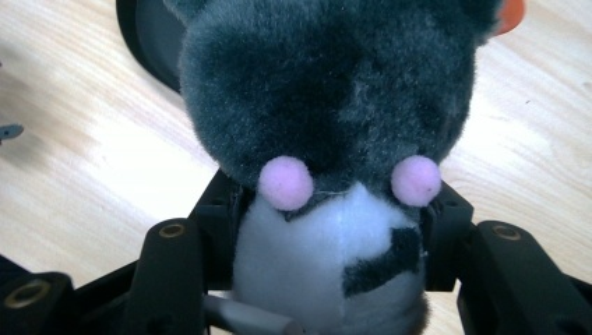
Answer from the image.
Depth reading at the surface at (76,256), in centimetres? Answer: 30.1 centimetres
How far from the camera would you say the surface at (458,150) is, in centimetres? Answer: 28.1 centimetres
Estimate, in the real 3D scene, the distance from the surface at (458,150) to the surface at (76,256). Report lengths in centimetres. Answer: 38.6 centimetres
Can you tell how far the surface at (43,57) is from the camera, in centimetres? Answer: 29.1 centimetres
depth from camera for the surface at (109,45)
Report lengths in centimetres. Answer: 28.8 centimetres
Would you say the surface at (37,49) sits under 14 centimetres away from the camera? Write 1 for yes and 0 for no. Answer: 0
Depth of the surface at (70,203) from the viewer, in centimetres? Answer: 29.9 centimetres
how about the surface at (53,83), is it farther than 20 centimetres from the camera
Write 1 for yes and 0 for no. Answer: 1
